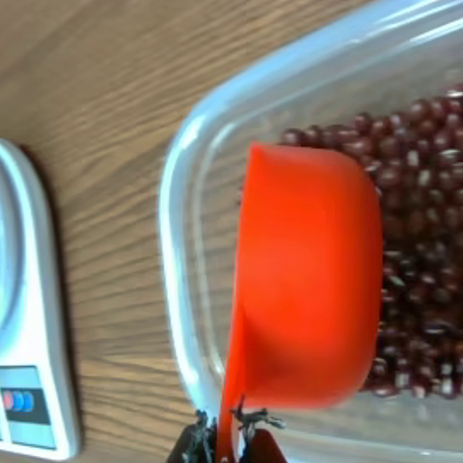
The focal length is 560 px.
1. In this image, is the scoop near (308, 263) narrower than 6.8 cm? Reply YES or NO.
YES
